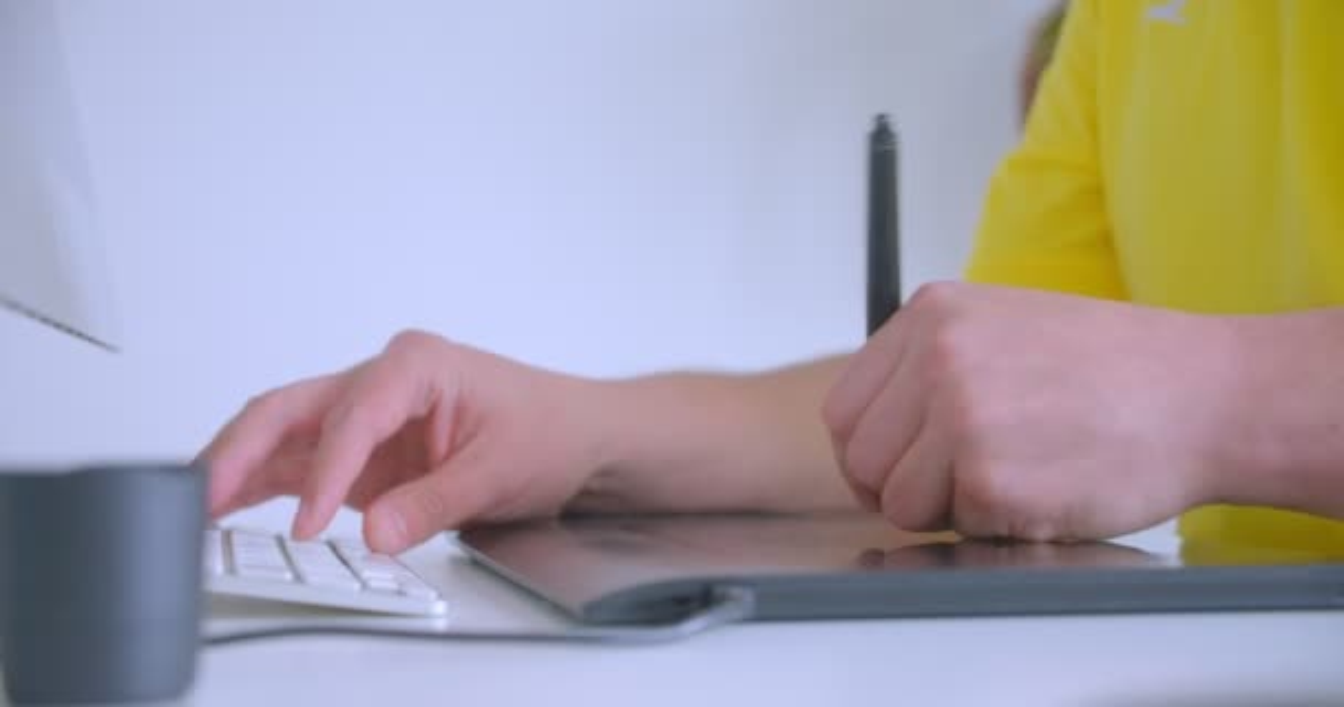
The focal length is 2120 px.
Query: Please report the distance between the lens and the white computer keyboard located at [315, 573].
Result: 54.3 cm
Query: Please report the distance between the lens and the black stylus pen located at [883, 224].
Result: 68.5 cm
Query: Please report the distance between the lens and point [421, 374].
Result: 70.2 cm
